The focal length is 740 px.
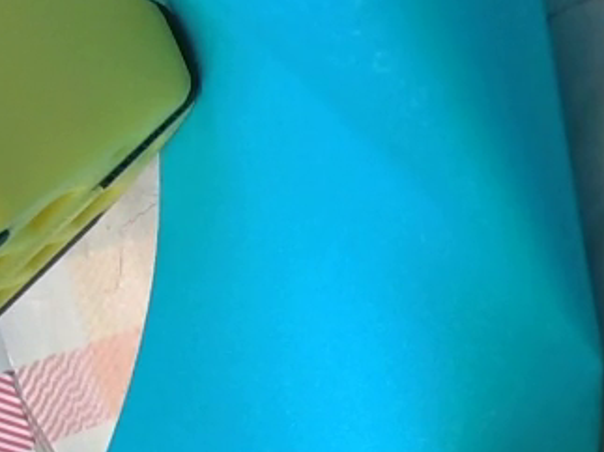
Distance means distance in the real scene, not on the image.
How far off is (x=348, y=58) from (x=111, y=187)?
0.200 ft

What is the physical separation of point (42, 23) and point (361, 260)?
0.051 meters

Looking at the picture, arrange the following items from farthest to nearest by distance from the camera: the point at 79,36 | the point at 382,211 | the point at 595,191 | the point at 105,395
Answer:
the point at 105,395
the point at 79,36
the point at 382,211
the point at 595,191

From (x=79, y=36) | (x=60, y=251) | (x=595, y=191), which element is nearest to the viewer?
(x=595, y=191)

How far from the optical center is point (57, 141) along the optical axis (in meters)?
0.098

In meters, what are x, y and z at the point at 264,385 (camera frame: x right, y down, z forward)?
(-0.006, 0.025, 0.113)

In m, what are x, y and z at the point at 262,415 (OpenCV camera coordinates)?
(-0.006, 0.030, 0.116)

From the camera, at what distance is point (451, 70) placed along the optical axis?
6.3 centimetres

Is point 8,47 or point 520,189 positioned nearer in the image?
point 520,189

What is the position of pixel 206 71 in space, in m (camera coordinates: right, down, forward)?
(-0.013, -0.021, 0.110)

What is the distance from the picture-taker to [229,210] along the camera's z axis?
0.363 ft

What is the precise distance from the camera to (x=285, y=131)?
0.306 ft

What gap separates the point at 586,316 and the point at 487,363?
14 millimetres

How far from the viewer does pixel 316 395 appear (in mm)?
100

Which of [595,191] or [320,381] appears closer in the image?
[595,191]

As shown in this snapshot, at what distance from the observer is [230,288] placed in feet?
0.378

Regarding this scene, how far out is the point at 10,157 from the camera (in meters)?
0.094

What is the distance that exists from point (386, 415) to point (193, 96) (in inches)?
2.22

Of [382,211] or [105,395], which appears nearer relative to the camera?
[382,211]

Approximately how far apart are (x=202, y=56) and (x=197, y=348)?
0.050 m

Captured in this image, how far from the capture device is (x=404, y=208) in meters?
0.075

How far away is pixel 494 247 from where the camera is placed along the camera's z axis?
0.065m

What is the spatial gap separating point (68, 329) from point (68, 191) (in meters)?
0.218
